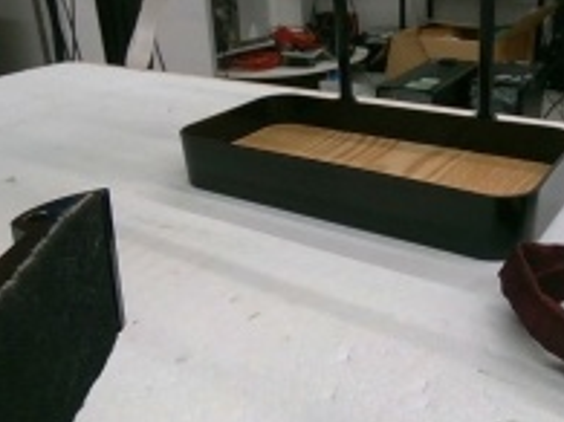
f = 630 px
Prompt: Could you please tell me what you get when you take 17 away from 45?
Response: 28

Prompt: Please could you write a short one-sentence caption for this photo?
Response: A dark, round-cornered tray sits on a white surface in a cluttered room.

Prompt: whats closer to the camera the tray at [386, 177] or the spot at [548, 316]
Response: The spot at [548, 316].

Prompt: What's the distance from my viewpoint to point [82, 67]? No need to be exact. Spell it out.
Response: Seventy centimetres.

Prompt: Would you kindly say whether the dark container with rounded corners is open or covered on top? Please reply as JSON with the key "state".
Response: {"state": "open"}

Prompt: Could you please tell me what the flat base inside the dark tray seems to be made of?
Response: Wood, or a wood-look material

